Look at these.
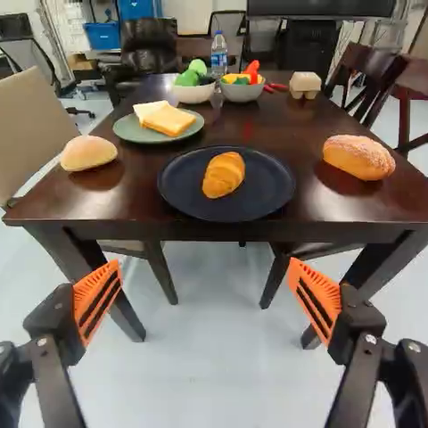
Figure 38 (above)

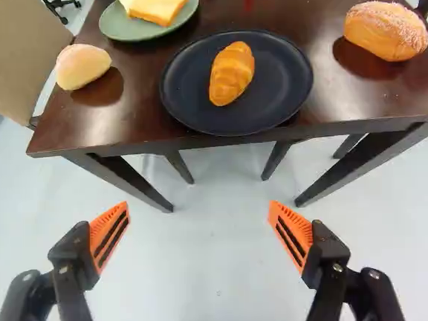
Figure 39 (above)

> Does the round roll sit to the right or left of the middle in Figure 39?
Left.
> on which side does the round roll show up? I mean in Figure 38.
Right.
